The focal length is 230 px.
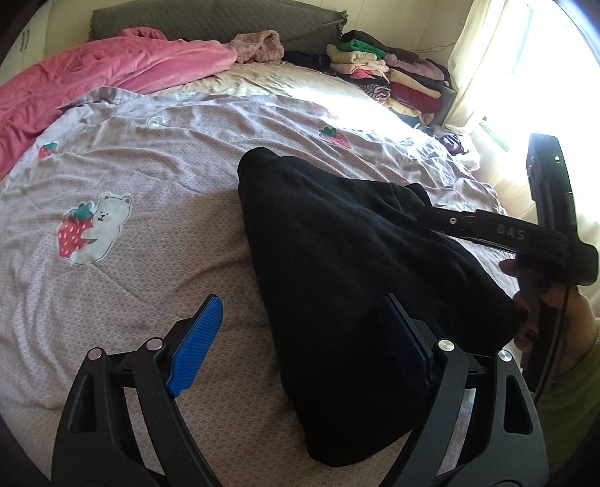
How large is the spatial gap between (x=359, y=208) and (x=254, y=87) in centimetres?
67.7

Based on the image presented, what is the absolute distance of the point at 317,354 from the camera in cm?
10.5

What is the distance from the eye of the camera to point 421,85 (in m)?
1.286

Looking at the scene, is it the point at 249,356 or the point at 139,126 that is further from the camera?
the point at 139,126

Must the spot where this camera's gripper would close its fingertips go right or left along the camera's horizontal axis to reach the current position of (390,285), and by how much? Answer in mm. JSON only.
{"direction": "right", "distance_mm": 56}

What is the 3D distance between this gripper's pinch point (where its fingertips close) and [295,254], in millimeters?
27

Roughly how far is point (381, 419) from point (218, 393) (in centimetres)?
9.3

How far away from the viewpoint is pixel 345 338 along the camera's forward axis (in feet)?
0.354

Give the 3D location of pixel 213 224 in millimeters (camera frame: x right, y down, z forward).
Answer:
(-76, -13, 194)

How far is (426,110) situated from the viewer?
141.1cm

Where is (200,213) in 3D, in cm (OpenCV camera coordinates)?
(-9.1, -2.4, 19.8)

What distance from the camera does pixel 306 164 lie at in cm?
21.1

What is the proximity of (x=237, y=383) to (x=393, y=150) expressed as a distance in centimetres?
42.8

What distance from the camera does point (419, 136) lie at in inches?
23.60

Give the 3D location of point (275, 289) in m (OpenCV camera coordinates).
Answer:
(-0.014, 0.028, 0.130)

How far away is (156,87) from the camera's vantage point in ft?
1.598

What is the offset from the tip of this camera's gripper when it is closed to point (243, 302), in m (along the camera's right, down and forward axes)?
(-0.040, 0.010, 0.026)

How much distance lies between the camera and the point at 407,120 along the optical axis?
1419mm

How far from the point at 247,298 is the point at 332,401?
0.093 meters

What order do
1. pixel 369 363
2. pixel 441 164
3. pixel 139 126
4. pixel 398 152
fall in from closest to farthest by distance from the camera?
pixel 369 363 < pixel 139 126 < pixel 398 152 < pixel 441 164

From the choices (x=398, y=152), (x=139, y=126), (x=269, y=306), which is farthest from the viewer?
(x=398, y=152)

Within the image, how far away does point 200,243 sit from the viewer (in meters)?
0.178

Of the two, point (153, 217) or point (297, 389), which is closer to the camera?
point (297, 389)

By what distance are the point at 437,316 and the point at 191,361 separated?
13.7 cm

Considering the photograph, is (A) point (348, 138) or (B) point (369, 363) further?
(A) point (348, 138)

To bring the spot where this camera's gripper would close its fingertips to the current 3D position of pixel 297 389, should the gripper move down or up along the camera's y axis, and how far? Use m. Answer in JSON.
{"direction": "down", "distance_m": 0.043}

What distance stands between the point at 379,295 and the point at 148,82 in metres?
0.777
